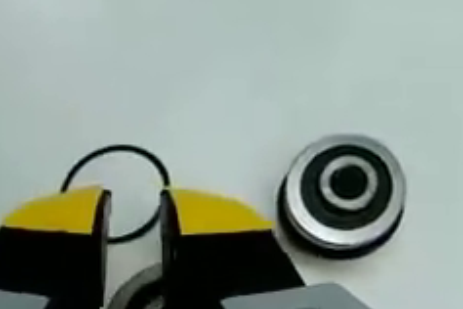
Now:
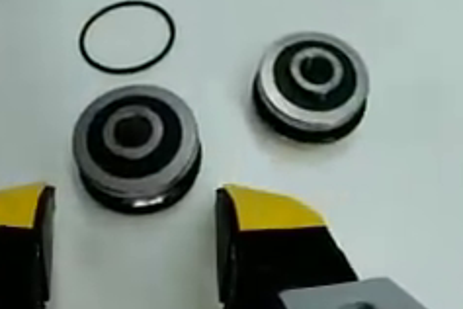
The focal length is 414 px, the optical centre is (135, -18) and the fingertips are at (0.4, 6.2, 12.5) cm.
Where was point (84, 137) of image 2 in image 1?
out of view
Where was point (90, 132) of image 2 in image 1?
out of view
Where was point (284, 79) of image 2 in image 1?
[314, 198]
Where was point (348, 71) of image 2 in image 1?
[383, 175]
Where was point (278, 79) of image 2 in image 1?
[306, 198]
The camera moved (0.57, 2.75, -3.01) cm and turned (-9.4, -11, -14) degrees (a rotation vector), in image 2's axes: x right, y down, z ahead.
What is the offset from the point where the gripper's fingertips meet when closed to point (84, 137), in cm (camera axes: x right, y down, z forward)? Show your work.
In image 1: out of view, so can't triangulate
Depth ≈ 13.1 cm
Right of the camera ≈ -1.7 cm
Down from the camera ≈ 5.2 cm
Offset = (right, down, depth) − fingertips = (-1.7, 5.2, 13.1) − (0.4, 6.2, 12.5) = (-2.1, -1.0, 0.6) cm
Between the fingers? maybe
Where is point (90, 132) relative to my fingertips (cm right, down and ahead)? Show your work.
In image 1: out of view, so can't triangulate
Depth ≈ 13.2 cm
Right of the camera ≈ -1.5 cm
Down from the camera ≈ 5.0 cm
Offset = (right, down, depth) − fingertips = (-1.5, 5.0, 13.2) − (0.4, 6.2, 12.5) = (-1.9, -1.2, 0.7) cm
Between the fingers? maybe
